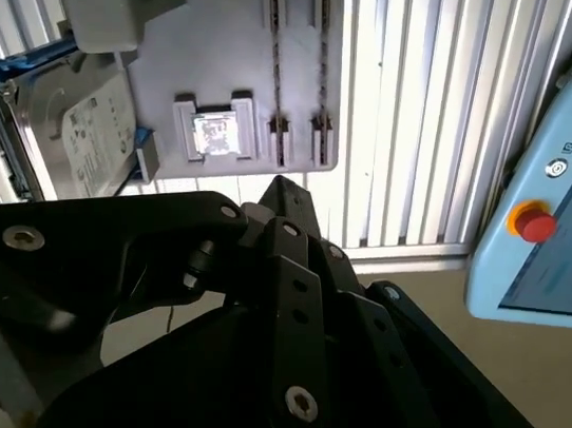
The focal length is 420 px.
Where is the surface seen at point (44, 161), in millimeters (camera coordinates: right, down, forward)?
(-127, -27, 214)

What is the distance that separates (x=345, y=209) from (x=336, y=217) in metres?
0.013

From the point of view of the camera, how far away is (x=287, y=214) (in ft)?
0.439

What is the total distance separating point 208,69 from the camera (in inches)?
12.86

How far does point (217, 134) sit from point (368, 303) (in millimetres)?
271

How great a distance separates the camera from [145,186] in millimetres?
388

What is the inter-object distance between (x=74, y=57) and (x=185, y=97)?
0.101 meters

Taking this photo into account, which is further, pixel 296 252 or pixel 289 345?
pixel 296 252

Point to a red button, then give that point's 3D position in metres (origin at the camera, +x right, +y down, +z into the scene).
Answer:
[533, 221], at (0.205, 0.007, 0.351)

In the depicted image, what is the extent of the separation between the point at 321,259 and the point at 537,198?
1.043 ft

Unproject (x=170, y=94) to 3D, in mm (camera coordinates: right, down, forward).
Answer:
(-94, -97, 336)

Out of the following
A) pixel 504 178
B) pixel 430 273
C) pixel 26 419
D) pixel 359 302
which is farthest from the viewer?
pixel 430 273

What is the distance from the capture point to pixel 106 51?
0.192 m

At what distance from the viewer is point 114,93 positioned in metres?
0.300

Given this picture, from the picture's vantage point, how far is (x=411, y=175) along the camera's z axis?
0.390 meters

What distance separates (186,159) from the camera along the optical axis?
14.14 inches

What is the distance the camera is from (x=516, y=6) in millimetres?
317

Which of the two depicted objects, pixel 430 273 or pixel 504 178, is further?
pixel 430 273
